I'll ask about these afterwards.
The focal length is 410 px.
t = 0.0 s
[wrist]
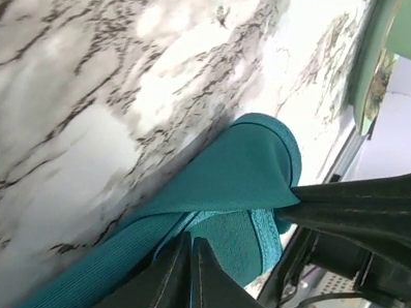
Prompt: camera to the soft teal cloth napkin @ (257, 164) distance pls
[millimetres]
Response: It's about 151 millimeters away.

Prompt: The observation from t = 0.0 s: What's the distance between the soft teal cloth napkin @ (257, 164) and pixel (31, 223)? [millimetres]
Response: My estimate is 83 millimeters.

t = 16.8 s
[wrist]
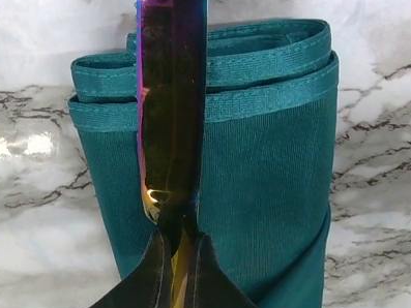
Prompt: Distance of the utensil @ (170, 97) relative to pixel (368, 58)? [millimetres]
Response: Just about 84 millimeters.

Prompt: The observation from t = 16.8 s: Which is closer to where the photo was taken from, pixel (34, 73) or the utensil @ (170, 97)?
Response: The utensil @ (170, 97).

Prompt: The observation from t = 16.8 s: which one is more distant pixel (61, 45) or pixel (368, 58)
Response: Pixel (368, 58) is farther.

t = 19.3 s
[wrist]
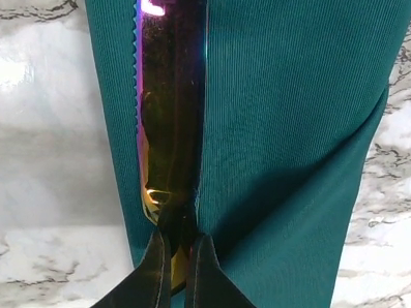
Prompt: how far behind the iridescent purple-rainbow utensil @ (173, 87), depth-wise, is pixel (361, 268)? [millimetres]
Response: Something like 81 millimeters.

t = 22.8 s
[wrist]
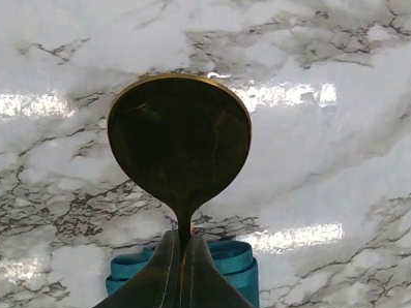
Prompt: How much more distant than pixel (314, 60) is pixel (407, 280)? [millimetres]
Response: It's 40 millimeters deeper.

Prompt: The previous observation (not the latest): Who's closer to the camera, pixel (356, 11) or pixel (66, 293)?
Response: Pixel (356, 11), by the look of it.

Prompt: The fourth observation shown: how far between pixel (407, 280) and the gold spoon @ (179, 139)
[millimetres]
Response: Looks like 247 millimeters.

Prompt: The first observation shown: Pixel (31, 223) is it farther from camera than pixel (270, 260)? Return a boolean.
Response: false

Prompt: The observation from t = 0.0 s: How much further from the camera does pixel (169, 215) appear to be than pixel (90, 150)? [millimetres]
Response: It's 24 millimeters farther away.

